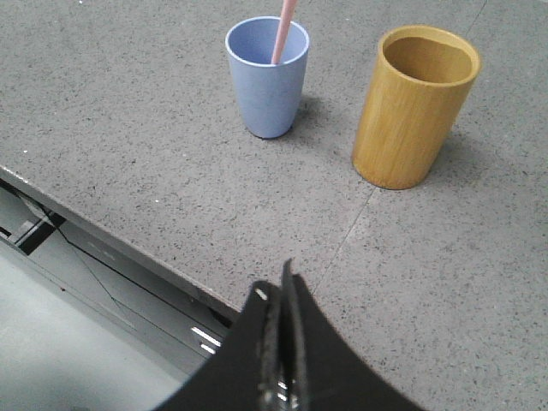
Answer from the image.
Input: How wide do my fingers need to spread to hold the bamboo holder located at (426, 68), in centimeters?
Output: ~7.6 centimeters
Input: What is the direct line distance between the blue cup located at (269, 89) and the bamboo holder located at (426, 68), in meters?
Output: ~0.145 meters
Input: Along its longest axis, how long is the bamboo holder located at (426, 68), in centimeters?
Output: ~14.8 centimeters
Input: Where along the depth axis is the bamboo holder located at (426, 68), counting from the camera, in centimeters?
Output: ~38.8 centimeters
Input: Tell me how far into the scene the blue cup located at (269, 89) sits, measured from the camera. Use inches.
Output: ~15.5 inches
